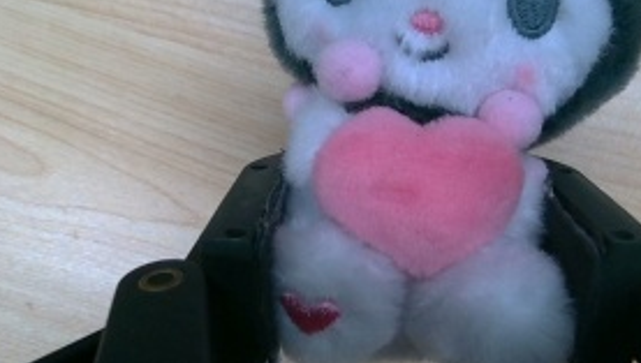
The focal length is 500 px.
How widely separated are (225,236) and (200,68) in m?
0.090

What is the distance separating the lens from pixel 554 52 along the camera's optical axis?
0.226ft

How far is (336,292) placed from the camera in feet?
0.237

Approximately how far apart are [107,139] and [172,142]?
0.019 m

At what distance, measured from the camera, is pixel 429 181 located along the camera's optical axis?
6.8 centimetres

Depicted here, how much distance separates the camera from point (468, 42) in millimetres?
70

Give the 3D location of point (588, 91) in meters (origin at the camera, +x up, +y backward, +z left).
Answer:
(0.014, -0.074, -0.041)

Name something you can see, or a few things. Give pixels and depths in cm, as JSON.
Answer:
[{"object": "small plush toy", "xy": [431, 130], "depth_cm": 7.1}]

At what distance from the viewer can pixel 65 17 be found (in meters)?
0.155

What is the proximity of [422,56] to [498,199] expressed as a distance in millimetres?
24

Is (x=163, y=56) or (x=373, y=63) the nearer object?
(x=373, y=63)

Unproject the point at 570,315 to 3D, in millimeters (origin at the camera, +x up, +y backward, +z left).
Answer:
(-20, -73, -38)

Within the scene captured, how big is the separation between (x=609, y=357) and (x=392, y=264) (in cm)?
3.7

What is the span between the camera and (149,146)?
0.153m

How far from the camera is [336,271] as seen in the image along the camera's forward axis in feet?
0.236

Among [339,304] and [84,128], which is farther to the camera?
[84,128]

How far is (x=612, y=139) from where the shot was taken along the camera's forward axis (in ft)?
0.481
